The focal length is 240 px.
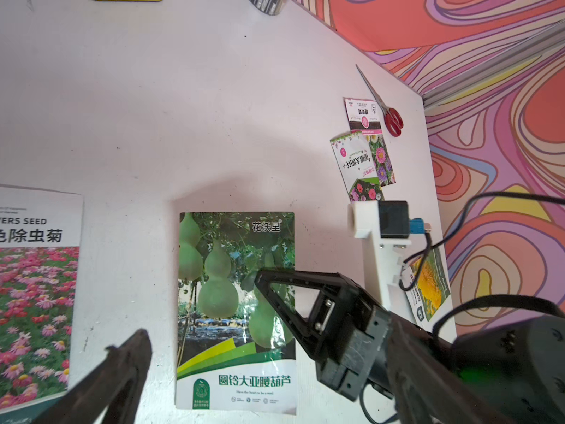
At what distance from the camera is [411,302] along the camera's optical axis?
488 mm

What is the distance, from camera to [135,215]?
0.718 feet

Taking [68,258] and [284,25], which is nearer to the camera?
[68,258]

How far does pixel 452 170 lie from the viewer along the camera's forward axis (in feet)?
2.325

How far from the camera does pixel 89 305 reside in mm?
188

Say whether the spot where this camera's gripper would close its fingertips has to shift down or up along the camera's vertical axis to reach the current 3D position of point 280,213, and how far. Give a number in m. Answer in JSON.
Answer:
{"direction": "up", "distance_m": 0.048}

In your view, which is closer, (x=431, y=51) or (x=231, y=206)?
(x=231, y=206)

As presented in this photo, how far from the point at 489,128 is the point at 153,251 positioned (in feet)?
2.699

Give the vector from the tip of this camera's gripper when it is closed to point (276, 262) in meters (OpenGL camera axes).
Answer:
(0.000, 0.002, -0.141)

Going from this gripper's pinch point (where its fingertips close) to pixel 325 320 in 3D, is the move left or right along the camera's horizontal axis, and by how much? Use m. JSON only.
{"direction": "right", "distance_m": 0.043}

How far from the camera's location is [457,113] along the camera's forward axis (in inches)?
28.07

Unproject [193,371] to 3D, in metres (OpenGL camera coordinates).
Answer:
(-0.084, -0.140, -0.217)

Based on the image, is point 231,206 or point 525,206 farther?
point 525,206

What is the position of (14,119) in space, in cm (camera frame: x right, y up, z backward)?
(-22.0, 7.1, -17.5)

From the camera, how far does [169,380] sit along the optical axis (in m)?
0.217

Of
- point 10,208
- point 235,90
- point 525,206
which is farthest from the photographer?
point 525,206

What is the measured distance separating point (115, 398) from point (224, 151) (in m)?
0.251

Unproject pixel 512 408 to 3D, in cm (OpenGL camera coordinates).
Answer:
(13.4, -10.8, -15.2)

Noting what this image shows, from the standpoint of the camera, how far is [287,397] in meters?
0.224

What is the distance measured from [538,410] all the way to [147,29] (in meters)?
0.427

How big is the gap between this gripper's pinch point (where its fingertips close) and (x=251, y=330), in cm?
14.3

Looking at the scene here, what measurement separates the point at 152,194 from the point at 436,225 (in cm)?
65.6

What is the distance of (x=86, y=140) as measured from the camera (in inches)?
8.01

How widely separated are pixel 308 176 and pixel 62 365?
1.102 ft

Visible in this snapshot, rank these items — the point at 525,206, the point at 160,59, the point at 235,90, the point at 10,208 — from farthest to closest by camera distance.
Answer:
the point at 525,206 → the point at 235,90 → the point at 160,59 → the point at 10,208

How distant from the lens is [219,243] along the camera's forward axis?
22.4 cm

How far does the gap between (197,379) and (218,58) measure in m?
0.348
